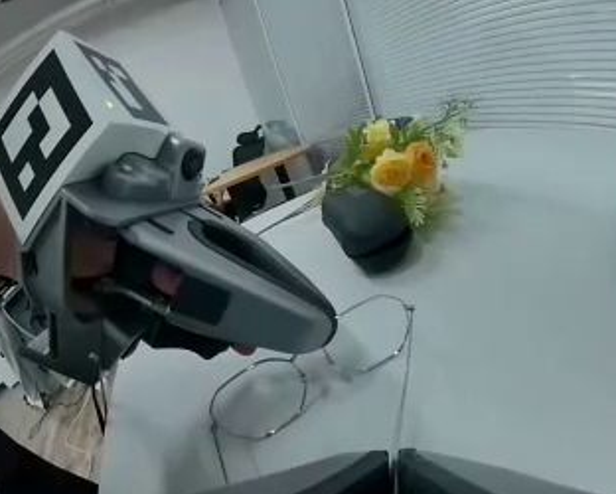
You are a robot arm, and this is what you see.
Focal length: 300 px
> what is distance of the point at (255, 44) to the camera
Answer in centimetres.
248.7 cm
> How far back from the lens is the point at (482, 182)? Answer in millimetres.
391 mm
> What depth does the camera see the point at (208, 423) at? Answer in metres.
0.186 m
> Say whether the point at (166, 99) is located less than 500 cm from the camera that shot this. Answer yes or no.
Yes
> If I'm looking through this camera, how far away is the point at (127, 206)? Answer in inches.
5.2 in
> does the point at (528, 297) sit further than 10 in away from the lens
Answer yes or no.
No
